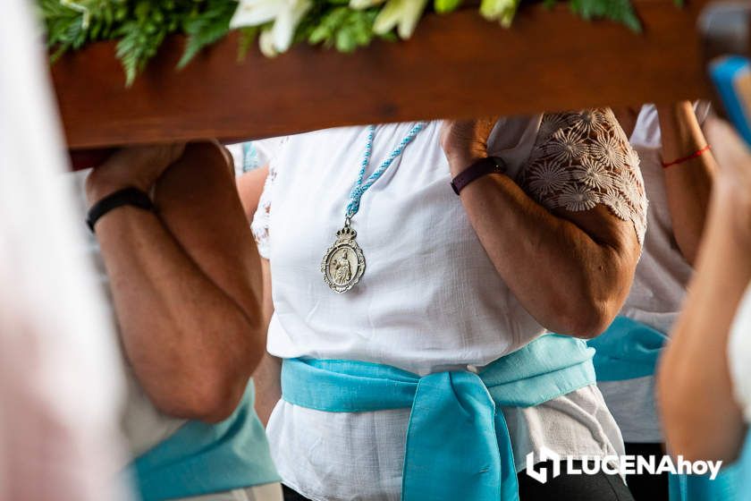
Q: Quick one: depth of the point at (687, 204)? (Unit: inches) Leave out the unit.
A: 67.5
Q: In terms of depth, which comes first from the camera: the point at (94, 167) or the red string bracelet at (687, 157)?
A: point at (94, 167)
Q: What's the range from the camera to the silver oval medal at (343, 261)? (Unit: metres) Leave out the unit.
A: 1.574
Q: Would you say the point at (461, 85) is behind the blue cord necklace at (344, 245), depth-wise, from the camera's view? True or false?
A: false
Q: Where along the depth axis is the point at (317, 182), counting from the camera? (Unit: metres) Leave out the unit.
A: 1.628
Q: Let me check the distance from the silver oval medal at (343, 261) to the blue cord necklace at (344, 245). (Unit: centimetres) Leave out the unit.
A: 1.8
